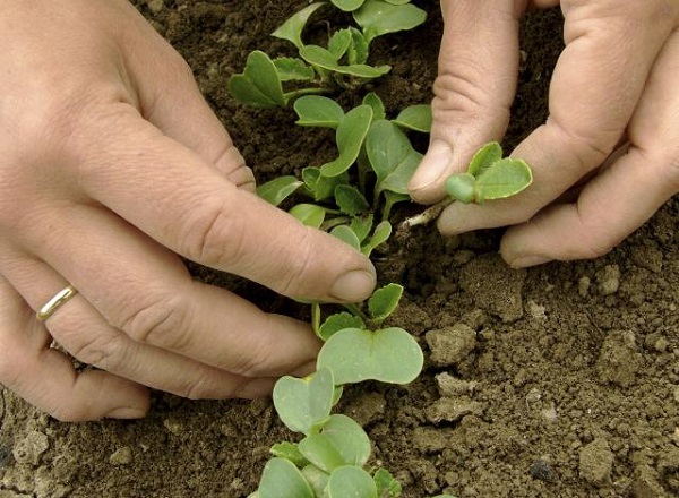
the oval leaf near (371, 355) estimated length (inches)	1
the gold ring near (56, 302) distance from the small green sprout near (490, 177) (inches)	5
